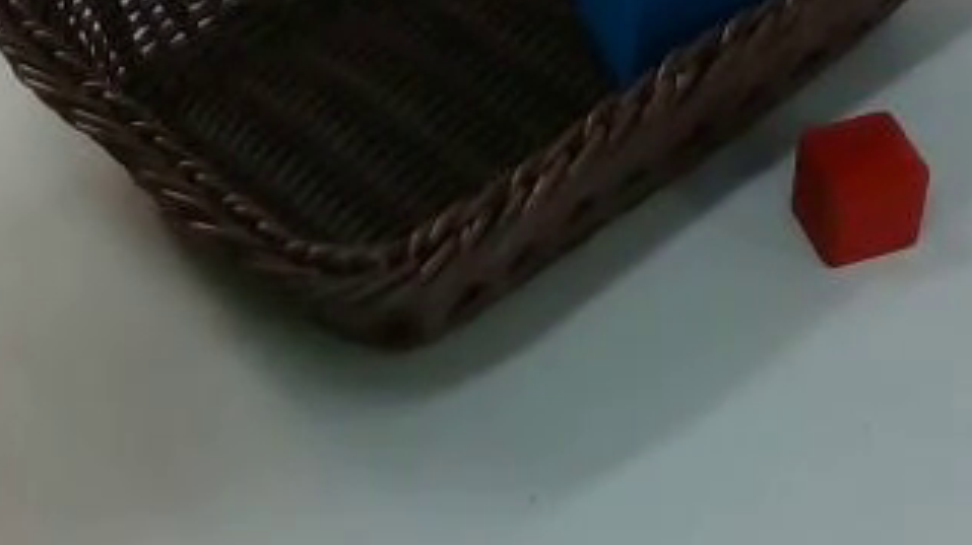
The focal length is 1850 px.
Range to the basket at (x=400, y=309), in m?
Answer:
0.47 m
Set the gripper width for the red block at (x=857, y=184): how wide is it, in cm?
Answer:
4 cm
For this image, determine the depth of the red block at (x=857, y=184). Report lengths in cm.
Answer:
52 cm
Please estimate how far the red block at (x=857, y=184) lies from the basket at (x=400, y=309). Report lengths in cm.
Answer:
14 cm
